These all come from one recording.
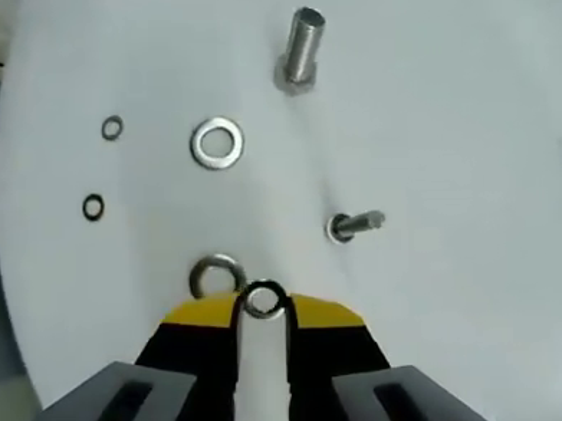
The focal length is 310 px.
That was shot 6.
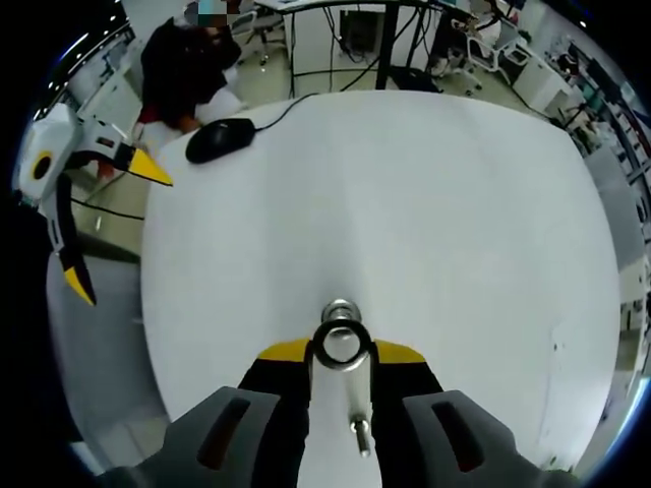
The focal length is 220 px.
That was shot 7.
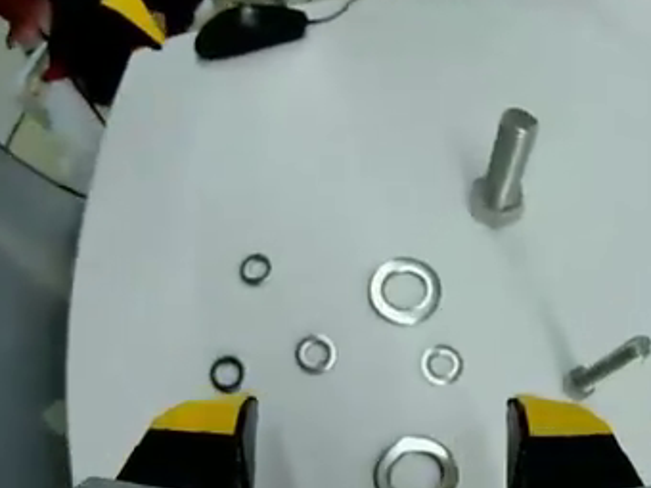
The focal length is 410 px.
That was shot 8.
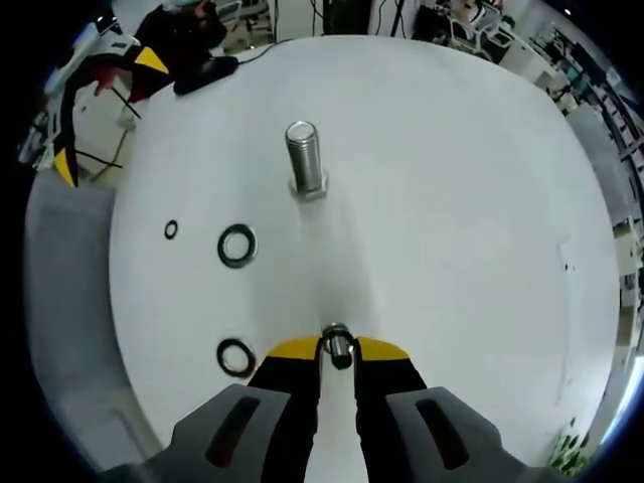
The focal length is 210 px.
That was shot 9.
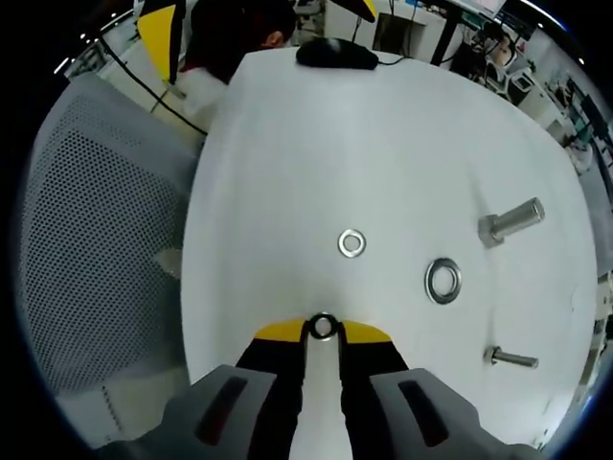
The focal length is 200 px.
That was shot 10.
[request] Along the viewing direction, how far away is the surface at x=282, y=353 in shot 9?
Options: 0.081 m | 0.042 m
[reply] 0.081 m
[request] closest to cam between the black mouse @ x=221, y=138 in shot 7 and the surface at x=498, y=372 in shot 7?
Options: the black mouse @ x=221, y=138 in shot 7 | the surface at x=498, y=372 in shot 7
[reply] the surface at x=498, y=372 in shot 7
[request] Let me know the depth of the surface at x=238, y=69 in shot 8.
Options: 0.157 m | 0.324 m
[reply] 0.324 m
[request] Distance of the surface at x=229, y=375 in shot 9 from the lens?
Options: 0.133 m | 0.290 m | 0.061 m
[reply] 0.133 m
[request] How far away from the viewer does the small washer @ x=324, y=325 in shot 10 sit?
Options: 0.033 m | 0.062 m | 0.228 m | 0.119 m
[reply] 0.119 m
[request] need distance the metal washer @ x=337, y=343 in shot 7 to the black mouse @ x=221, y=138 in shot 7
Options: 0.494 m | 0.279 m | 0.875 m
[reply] 0.279 m
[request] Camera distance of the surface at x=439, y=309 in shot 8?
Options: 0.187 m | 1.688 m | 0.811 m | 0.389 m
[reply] 0.187 m
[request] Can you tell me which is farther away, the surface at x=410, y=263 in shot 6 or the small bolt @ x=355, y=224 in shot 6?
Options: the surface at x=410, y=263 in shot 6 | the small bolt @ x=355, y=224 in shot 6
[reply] the surface at x=410, y=263 in shot 6
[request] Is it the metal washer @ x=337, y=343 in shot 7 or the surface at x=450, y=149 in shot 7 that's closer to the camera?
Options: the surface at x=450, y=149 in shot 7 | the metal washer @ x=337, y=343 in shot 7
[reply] the metal washer @ x=337, y=343 in shot 7
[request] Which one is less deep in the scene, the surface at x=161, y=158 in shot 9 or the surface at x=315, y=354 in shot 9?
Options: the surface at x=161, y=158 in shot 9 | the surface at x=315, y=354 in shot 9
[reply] the surface at x=315, y=354 in shot 9
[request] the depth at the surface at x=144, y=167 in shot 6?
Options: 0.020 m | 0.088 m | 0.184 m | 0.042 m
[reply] 0.184 m
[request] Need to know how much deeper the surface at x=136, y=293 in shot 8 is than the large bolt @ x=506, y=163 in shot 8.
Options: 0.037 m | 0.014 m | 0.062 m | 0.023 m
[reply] 0.037 m
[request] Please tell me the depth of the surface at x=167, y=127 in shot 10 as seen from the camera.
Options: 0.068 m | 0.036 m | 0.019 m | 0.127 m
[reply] 0.127 m
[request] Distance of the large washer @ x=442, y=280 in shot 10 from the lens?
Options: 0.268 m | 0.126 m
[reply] 0.126 m
